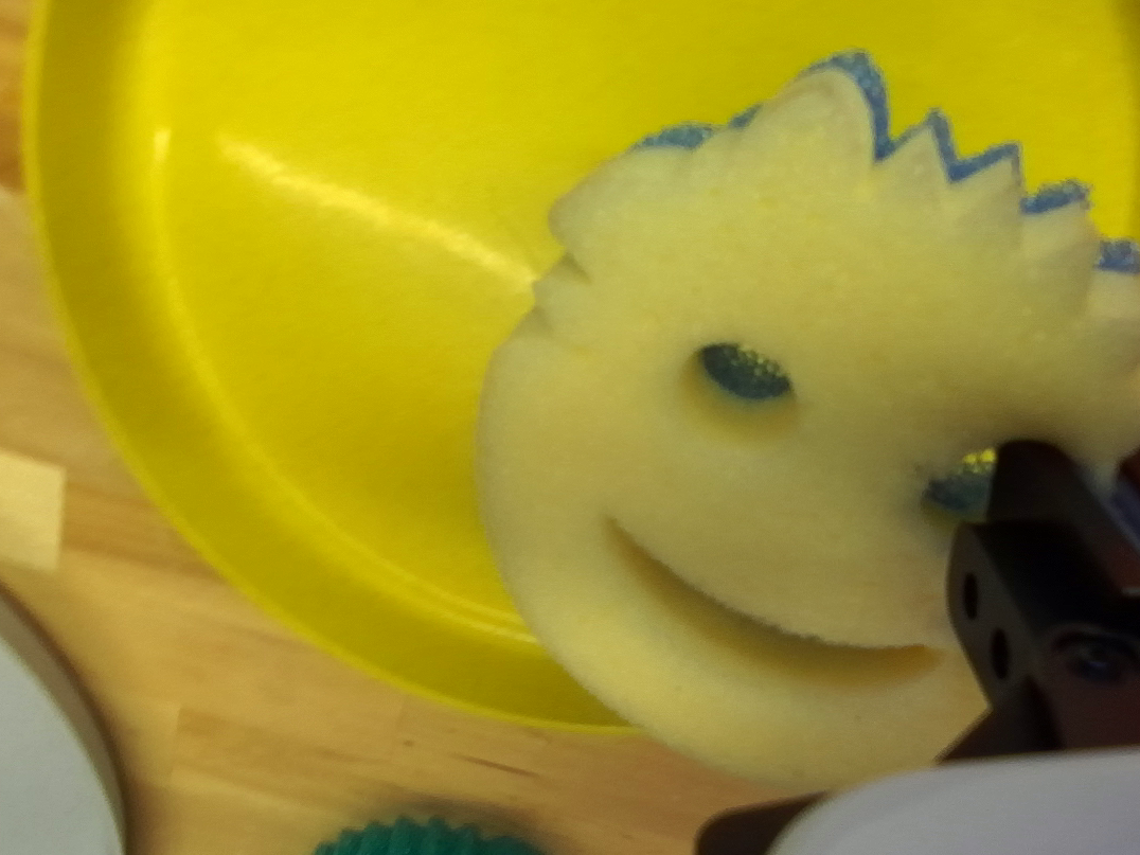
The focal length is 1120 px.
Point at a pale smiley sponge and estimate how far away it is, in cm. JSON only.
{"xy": [831, 312], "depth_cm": 13.9}
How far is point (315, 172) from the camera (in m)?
0.253
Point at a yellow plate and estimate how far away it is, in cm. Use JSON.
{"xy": [330, 102], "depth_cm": 24.5}
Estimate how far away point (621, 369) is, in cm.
15.0
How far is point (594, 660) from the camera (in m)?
0.176
